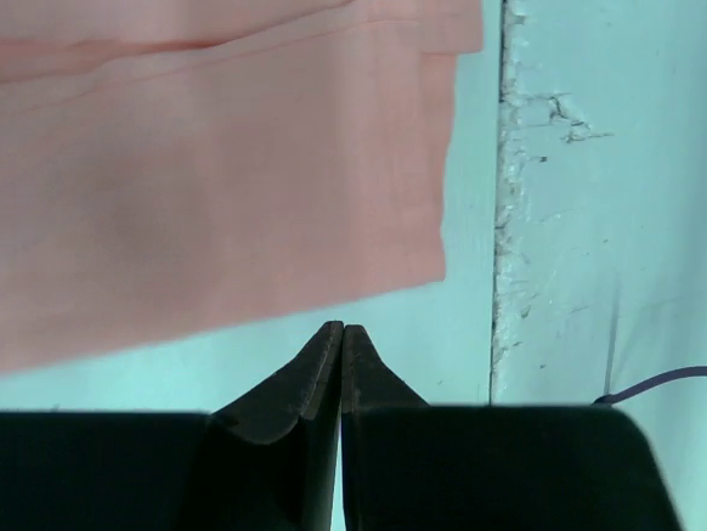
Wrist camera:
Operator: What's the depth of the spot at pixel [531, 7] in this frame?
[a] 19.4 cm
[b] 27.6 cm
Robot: b
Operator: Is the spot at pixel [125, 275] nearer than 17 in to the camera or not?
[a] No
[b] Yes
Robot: b
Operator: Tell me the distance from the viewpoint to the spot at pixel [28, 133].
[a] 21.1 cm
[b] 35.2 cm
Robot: a
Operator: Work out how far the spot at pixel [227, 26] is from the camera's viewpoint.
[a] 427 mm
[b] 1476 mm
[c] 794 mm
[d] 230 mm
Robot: d
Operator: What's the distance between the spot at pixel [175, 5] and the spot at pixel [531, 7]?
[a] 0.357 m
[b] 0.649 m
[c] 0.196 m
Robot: c
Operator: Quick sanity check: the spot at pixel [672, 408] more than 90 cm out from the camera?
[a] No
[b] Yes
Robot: a
